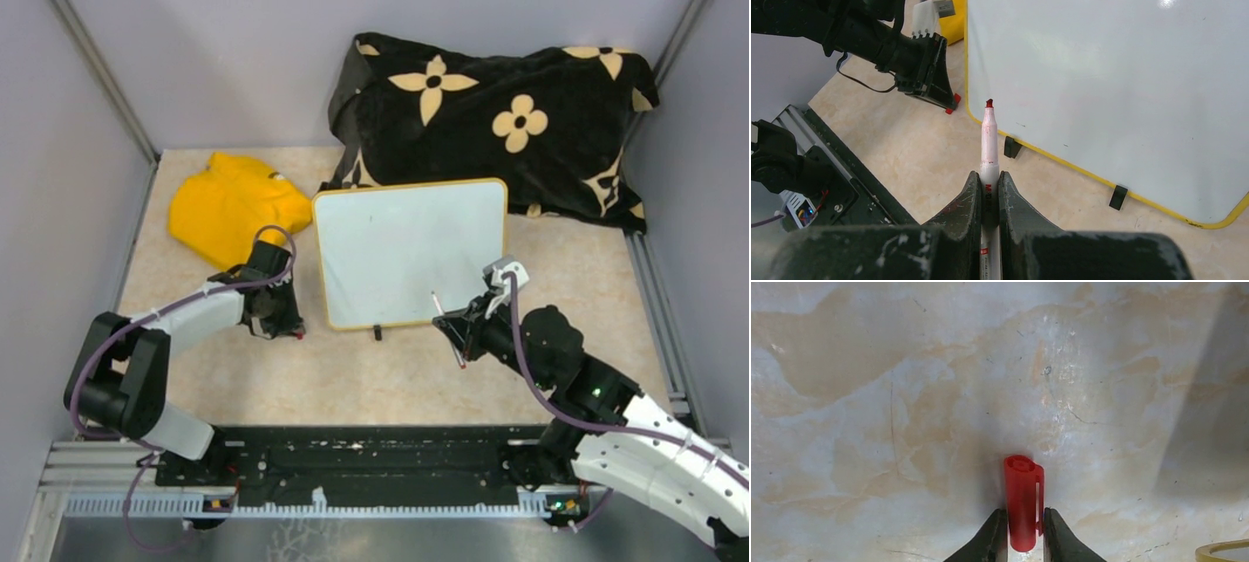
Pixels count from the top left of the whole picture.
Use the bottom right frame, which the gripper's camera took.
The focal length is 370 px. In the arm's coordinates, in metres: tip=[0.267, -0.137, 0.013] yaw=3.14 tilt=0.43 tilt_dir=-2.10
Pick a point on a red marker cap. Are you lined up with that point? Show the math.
Red marker cap: at (1024, 503)
Going straight down, the gripper lands at: (1025, 517)
Error right in the picture ≈ -0.001 m
Error up in the picture ≈ 0.008 m
Picture right, in the arm's axes = (cos(yaw), sin(yaw)) = (cos(3.14), sin(3.14)) = (-1.000, 0.002)
Picture up, in the arm's axes = (-sin(yaw), cos(yaw)) = (-0.002, -1.000)
Move = error right × picture right + error up × picture up = -0.001 × (-1.000, 0.002) + 0.008 × (-0.002, -1.000) = (0.001, -0.008) m
New position = tip + move = (0.267, -0.137) + (0.001, -0.008) = (0.268, -0.145) m
Length of the move = √(0.001² + (-0.008)²) = 0.008 m
Lined up (within 0.02 m)? 0.008 < 0.02, so yes
